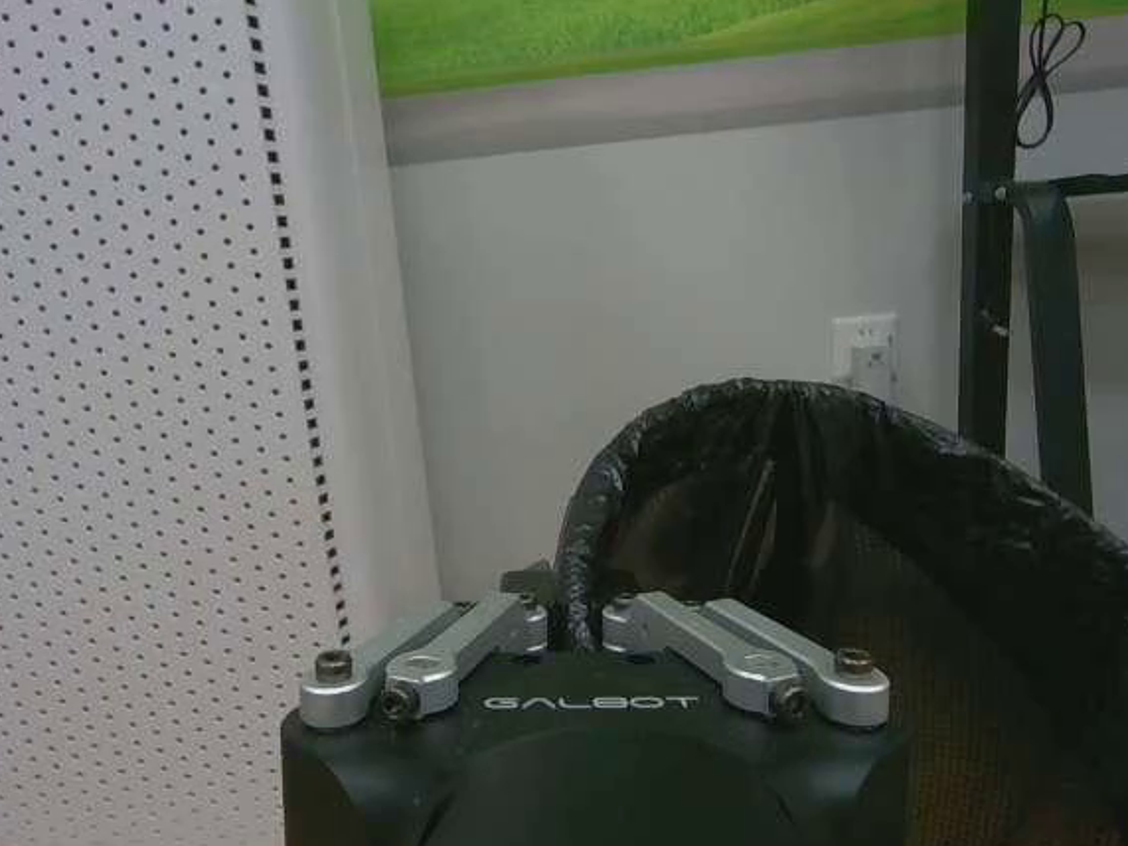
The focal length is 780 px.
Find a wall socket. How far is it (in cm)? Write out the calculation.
Position in the image: (864, 340)
Edges: (832, 357), (895, 357)
Apparent span = 895 − 832 = 63 px
Actual span ≈ 7.9 cm
Distance from the camera = focal length × actual span / apparent span = 780 × 7.9 / 63 = 97.8 cm
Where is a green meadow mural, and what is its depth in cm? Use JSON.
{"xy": [481, 0], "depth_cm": 97.8}
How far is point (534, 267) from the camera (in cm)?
105.0
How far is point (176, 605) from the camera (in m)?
0.575
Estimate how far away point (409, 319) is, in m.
1.071
